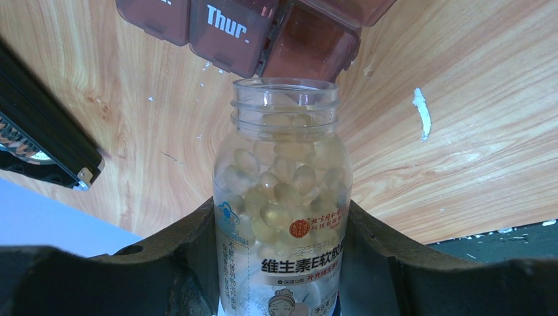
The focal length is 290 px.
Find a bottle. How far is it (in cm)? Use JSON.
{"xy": [283, 174], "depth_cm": 8.4}
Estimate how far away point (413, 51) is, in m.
0.11
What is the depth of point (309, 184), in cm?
8.6
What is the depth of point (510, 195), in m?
0.16
